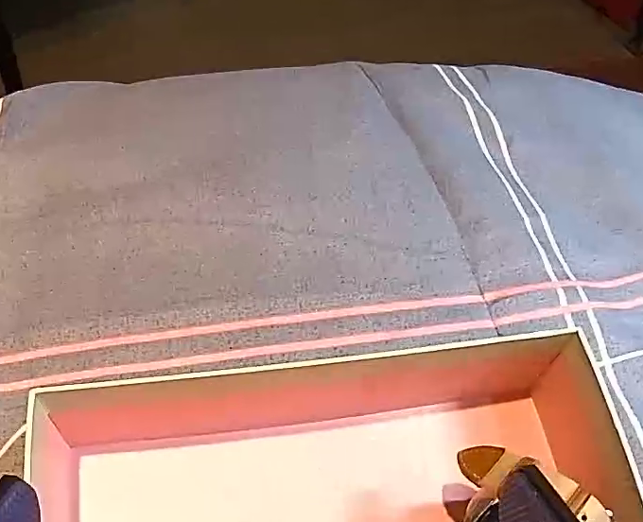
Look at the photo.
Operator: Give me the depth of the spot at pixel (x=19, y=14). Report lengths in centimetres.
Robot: 142.0 cm
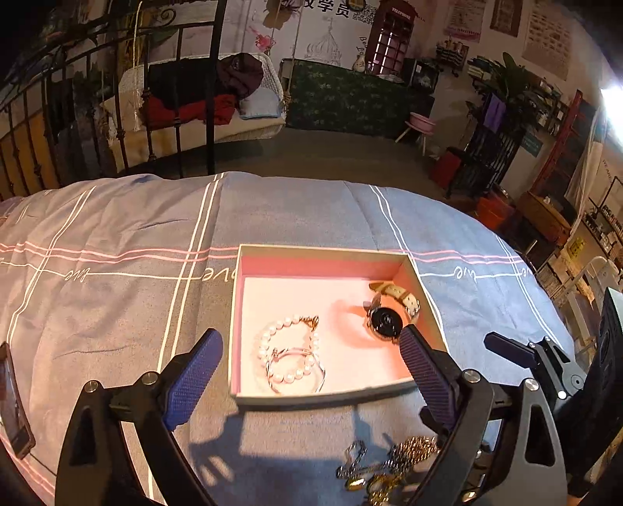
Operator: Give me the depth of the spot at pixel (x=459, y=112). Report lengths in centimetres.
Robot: 206.2 cm
